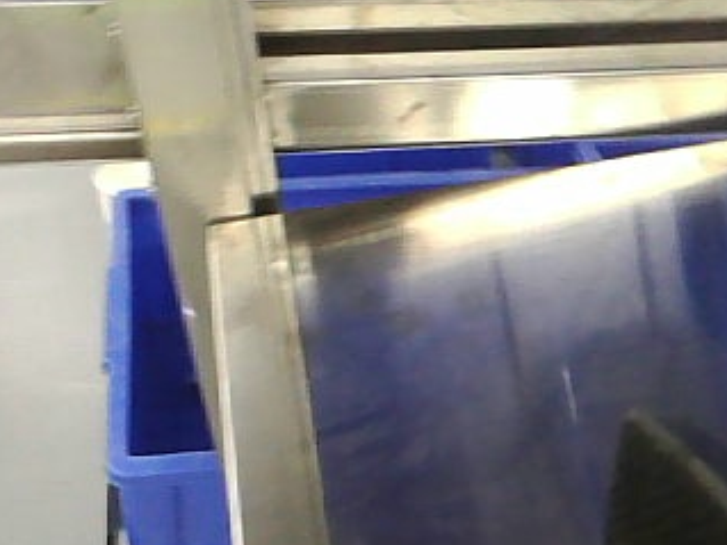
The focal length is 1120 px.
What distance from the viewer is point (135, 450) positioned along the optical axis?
87.0 centimetres

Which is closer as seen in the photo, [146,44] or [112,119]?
[146,44]

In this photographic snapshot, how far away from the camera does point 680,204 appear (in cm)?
58.4

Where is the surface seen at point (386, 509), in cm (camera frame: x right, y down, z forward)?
(0.9, 9.2, 44.8)

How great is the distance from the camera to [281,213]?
0.596 m

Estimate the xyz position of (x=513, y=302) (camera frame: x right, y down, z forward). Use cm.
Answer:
(7.0, 1.4, 53.1)

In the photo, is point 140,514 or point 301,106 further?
point 140,514

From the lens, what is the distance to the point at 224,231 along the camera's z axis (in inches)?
23.34

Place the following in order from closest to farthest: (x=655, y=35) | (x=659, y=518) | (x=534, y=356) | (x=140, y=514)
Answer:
(x=659, y=518), (x=534, y=356), (x=655, y=35), (x=140, y=514)

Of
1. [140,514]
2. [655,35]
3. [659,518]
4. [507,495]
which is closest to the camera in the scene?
[659,518]

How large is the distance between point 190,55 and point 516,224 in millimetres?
184

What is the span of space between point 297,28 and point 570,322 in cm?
20.5

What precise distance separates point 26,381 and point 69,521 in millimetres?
265

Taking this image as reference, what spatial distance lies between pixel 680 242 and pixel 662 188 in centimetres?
4.9

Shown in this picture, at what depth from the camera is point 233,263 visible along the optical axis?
57.1 centimetres

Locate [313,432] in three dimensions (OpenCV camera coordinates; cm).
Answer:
(-2.1, 6.8, 48.1)

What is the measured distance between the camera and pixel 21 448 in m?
1.524

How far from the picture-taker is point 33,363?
5.383 ft

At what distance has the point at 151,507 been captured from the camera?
33.54 inches

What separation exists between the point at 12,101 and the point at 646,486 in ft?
1.742

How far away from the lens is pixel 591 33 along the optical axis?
0.610m

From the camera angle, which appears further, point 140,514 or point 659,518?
point 140,514

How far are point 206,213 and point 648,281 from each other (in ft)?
0.733
